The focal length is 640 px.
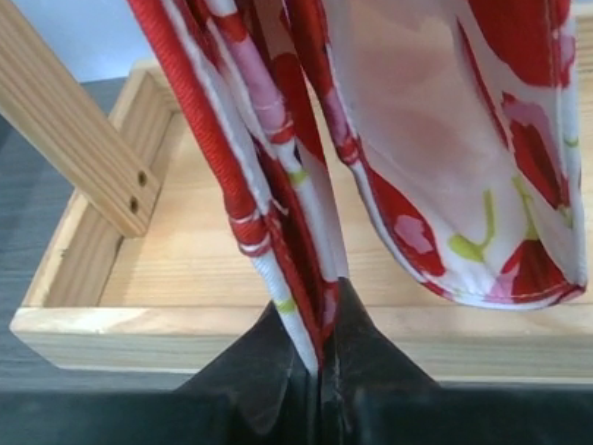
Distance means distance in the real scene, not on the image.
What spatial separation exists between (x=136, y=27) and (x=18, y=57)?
0.246m

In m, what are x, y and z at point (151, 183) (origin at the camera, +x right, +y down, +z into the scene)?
(-0.103, -0.028, 0.462)

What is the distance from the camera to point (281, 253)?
98 millimetres

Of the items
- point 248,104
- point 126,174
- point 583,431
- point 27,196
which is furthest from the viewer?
point 27,196

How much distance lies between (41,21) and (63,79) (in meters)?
0.242

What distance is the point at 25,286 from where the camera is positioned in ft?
1.514

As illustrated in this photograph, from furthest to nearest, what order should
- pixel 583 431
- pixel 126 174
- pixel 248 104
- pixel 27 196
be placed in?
pixel 27 196, pixel 126 174, pixel 248 104, pixel 583 431

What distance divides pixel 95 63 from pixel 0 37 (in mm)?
286

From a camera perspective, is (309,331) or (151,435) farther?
(309,331)

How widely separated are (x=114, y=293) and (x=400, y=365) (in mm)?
358

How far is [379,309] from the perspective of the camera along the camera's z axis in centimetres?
31.1

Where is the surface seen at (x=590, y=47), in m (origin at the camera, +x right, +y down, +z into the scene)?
(0.195, -0.116, 0.407)

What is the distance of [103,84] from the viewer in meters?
0.601

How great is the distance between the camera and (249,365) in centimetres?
9.1

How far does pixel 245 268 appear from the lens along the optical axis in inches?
16.06

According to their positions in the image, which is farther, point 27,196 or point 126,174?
point 27,196

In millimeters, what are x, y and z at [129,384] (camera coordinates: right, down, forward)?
(-99, 97, 384)

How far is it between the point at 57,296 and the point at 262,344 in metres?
0.320

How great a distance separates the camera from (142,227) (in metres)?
0.448

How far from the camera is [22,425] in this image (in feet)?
0.111

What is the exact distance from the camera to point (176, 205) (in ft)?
1.501

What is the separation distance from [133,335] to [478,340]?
0.591 feet
